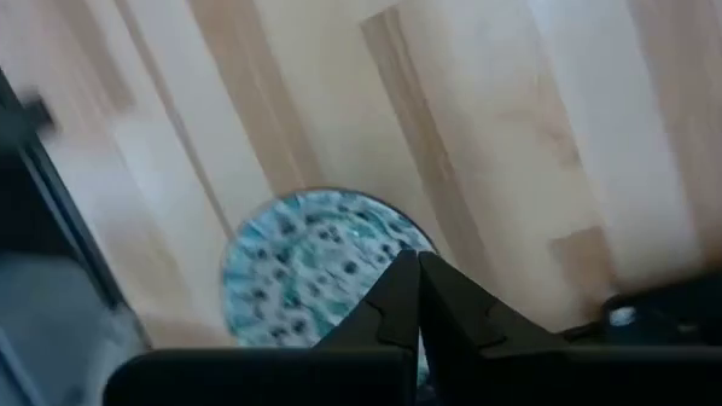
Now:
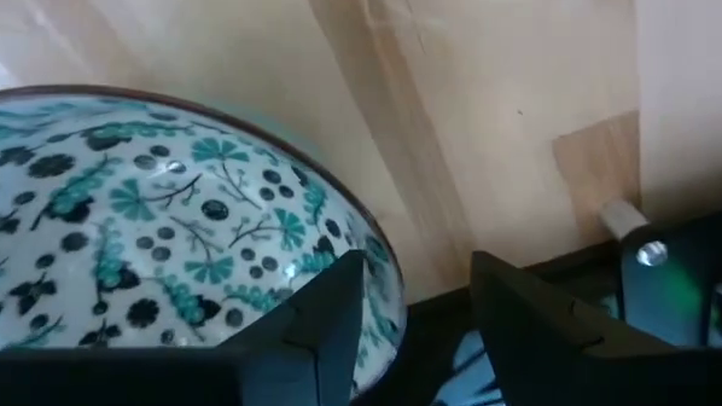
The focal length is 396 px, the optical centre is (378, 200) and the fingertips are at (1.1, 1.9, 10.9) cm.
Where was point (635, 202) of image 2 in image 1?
[617, 289]
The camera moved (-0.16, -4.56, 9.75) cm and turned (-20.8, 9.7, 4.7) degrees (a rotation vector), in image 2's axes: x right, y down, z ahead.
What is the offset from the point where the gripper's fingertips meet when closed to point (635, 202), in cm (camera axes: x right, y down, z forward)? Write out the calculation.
Same point in image 1: (617, 289)
Lens distortion: small
With the camera's turn undone = (617, 289) rotated by (20.8, -9.7, -4.7) degrees = (532, 126)
Parallax in x = 532 − 635 = -103 px
Pixels from centre = 532 − 378 = 154 px
Depth = (focal length × move right − pixels from centre × move ahead) / parallax = (396 × (-0.16) − 154 × 9.75) / (-103) = (-63.36 − 1501.5) / (-103) = -1564.86 / (-103) = 15.2 cm
Right of the camera = (x − centre x) × depth / focal length = (635 − 378) × 15.2 / 396 = 9.9 cm
Down from the camera = (y − centre y) × depth / focal length = (202 − 200) × 15.2 / 396 = 0.1 cm
Offset = (right, down, depth) − fingertips = (9.9, 0.1, 15.2) − (1.1, 1.9, 10.9) = (8.8, -1.8, 4.3) cm
If I closed now, would that point be between the fingertips? no
